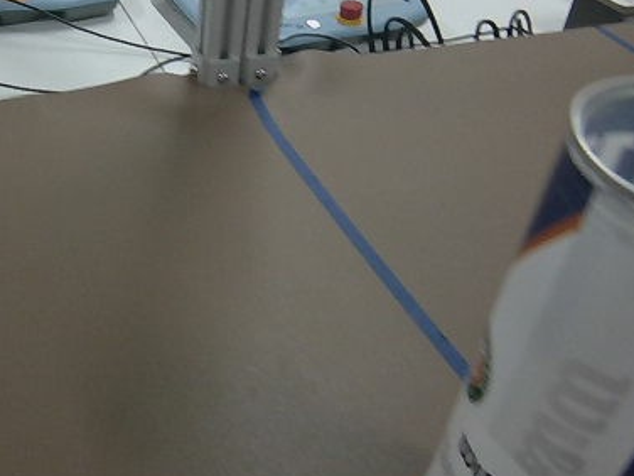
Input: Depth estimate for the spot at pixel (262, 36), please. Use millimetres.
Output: About 608 mm.
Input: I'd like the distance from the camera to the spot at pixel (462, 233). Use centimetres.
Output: Estimated at 51.6 cm.
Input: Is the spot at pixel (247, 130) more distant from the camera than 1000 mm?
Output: no
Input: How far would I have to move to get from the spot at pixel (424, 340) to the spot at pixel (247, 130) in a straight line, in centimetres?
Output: Around 22.3 cm.
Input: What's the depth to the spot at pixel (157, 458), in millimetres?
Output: Looks like 359 mm.
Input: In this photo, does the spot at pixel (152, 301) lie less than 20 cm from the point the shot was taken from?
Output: no
